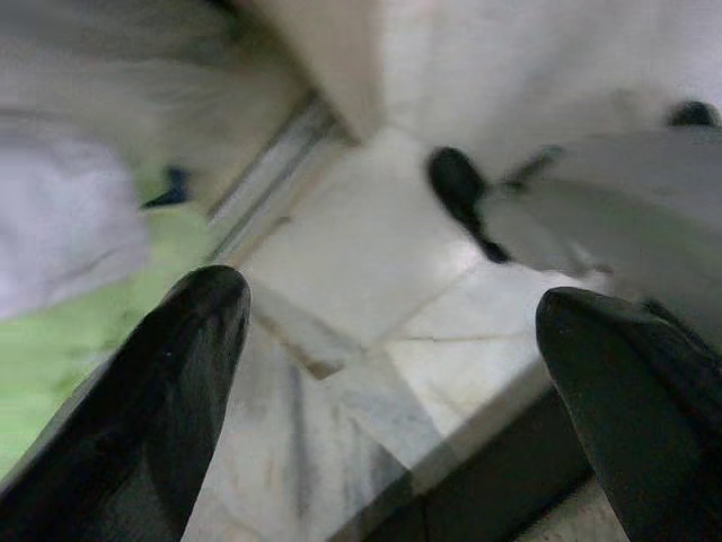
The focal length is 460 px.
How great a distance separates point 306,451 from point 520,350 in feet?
1.23

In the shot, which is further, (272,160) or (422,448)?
(422,448)

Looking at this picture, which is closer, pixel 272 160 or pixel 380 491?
pixel 272 160

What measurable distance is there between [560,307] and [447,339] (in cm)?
59.8

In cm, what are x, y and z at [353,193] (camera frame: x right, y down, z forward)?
(-1.4, -11.2, 66.3)

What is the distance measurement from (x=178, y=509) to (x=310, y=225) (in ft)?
2.03

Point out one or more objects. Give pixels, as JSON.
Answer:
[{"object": "green cloth", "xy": [58, 350]}]

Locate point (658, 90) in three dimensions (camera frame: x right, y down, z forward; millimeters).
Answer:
(380, -233, 588)

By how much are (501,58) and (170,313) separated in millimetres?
645

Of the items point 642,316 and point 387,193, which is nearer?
point 642,316

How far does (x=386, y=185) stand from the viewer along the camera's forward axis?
658 millimetres

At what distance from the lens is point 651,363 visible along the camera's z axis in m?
0.07

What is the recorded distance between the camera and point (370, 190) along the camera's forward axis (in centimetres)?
66.1

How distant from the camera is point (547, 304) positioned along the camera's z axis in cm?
10.1

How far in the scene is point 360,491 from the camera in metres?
0.74

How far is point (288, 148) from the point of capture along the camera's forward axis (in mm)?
588

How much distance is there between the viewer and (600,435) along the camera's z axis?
0.08 meters

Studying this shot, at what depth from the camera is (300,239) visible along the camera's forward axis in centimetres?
68.4
